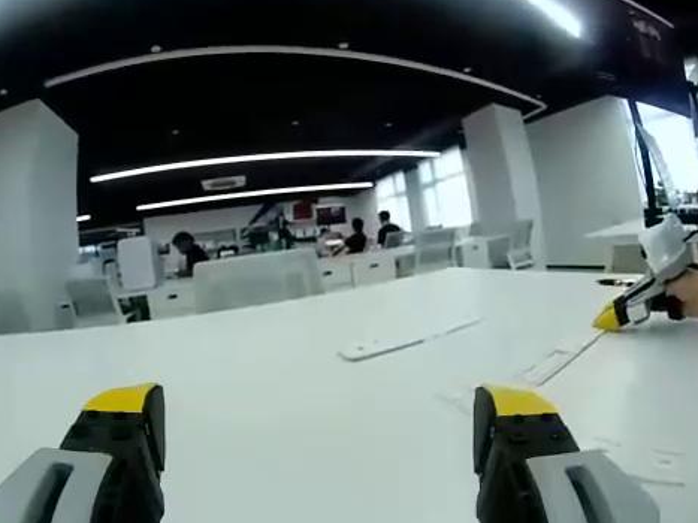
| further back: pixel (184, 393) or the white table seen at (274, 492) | pixel (184, 393) |
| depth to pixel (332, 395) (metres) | 0.402 |
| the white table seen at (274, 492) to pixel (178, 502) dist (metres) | 0.086 |
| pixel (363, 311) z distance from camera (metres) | 0.850 |
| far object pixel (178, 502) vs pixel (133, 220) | pixel (133, 220) |
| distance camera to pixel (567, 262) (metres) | 4.125 |
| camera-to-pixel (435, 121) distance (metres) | 4.457 |
